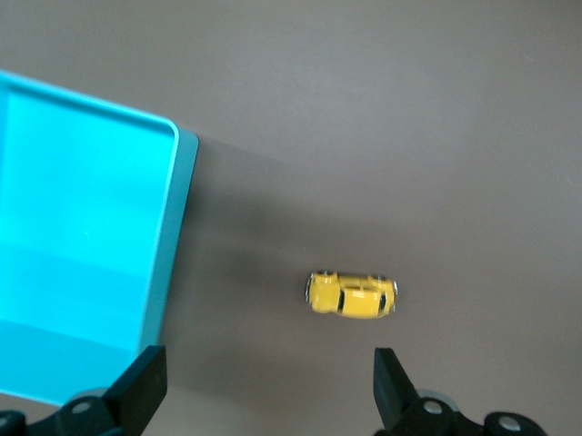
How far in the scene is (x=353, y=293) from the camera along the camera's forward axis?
414mm

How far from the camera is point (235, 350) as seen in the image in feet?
1.536

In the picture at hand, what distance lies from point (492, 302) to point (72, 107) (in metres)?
0.569

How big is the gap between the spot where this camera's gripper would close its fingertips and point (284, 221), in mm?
276

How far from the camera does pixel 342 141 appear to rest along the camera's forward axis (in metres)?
0.413

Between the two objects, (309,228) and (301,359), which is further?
(301,359)

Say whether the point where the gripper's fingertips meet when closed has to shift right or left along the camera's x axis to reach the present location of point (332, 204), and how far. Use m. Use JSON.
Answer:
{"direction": "right", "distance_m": 0.057}

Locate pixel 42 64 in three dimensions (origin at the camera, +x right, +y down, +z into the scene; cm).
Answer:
(-28.7, -18.0, 39.9)

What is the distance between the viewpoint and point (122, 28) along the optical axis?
0.391m

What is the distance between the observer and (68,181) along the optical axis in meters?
0.424

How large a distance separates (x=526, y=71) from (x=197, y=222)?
0.420m

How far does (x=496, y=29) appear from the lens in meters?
0.387

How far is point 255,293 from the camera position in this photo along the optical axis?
452 mm

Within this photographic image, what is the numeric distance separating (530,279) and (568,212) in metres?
0.094

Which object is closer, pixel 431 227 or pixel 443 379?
pixel 431 227

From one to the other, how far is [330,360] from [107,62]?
45.6 centimetres

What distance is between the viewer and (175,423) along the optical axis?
49.2 centimetres

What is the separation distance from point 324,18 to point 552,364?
52.7 centimetres

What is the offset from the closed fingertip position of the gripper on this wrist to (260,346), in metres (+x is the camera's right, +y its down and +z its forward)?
(-0.034, 0.103, 0.303)

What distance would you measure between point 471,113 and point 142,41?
1.261 ft

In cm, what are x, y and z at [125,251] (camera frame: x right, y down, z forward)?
(-21.1, 3.7, 44.0)

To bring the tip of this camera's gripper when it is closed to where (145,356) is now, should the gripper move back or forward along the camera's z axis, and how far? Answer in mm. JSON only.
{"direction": "back", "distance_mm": 27}

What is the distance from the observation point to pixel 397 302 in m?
0.453

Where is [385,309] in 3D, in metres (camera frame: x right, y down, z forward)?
(0.111, 0.106, 0.427)

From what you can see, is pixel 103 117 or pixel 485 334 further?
pixel 485 334
